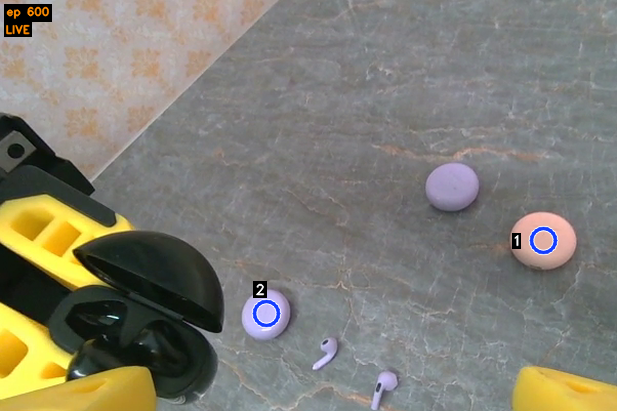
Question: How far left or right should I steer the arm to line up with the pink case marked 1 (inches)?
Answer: right: 6.8

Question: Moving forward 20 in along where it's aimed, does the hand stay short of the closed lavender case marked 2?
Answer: No

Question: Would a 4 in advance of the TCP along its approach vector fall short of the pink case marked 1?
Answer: Yes

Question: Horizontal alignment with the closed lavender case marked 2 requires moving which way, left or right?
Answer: left

